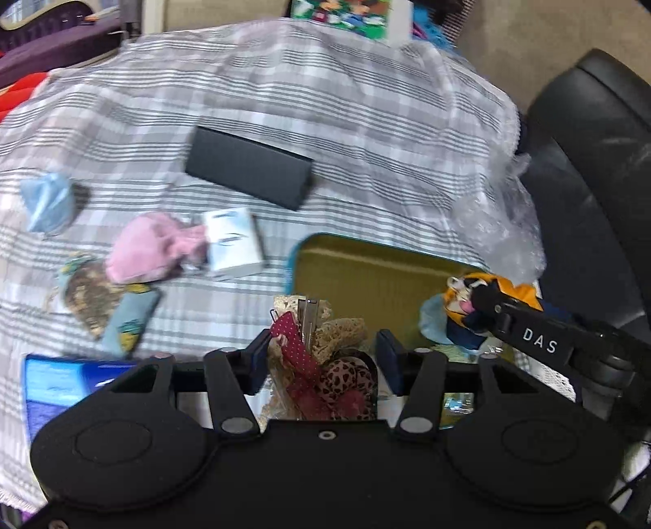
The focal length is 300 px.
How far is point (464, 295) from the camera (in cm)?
21.3
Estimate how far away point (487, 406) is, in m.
0.062
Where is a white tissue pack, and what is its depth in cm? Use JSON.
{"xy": [234, 243], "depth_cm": 29.6}
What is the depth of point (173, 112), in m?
0.437
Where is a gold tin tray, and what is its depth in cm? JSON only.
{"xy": [366, 277], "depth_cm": 34.9}
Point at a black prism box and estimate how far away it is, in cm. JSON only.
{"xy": [248, 167], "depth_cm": 35.0}
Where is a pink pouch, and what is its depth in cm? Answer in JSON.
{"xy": [150, 248], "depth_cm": 24.9}
